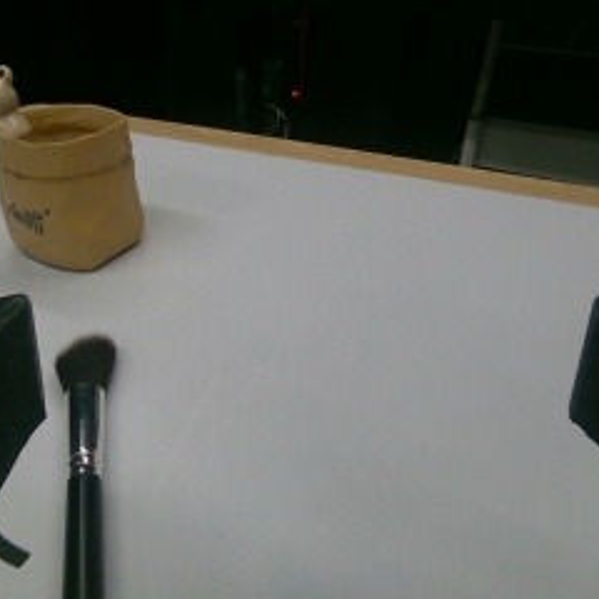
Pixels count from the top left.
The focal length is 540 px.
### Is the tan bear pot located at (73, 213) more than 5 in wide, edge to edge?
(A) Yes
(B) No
B

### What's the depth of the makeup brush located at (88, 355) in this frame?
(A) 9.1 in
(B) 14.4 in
A

